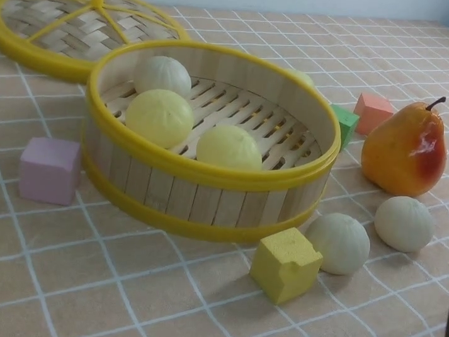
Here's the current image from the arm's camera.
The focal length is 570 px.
Input: Judging by the image, how wide do you think the yellow cube at (288, 261) is in cm? Number only.
Output: 4.7
Input: Guess how far the yellow cube at (288, 261) is from the lens. In cm, please. Number only.
Output: 39.2
